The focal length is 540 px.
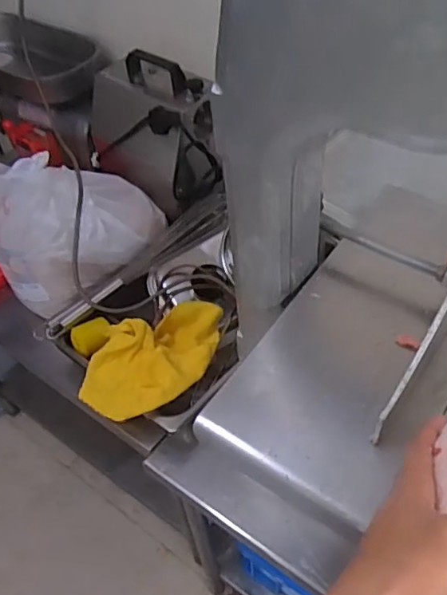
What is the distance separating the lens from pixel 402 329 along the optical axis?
0.540m

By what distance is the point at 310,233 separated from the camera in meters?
0.565

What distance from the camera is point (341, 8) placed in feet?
1.103

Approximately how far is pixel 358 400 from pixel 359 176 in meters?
0.326

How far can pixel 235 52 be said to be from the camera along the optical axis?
410mm

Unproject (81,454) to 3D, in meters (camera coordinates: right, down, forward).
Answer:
(-0.490, 0.547, 1.852)

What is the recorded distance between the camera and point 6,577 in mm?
1614

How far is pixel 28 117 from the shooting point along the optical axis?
1343 mm

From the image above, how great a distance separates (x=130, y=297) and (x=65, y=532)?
42.15 inches

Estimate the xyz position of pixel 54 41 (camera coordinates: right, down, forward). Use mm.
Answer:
(-453, -686, 1569)

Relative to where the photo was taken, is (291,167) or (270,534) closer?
(291,167)

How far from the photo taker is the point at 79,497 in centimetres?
177.3

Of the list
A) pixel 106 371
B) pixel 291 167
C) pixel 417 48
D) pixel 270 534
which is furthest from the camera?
pixel 106 371

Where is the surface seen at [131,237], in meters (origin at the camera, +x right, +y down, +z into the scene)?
(-0.172, -0.110, 1.049)

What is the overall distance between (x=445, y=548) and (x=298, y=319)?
324 mm

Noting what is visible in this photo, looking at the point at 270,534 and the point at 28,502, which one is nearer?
the point at 270,534

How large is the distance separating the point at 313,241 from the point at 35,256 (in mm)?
613

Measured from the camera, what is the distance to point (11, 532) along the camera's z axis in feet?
5.612

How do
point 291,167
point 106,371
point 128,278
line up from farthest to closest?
point 128,278, point 106,371, point 291,167

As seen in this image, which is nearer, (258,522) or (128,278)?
(258,522)

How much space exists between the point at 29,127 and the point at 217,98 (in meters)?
1.042

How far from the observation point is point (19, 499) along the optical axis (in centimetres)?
178.7

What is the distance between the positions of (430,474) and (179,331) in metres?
0.674
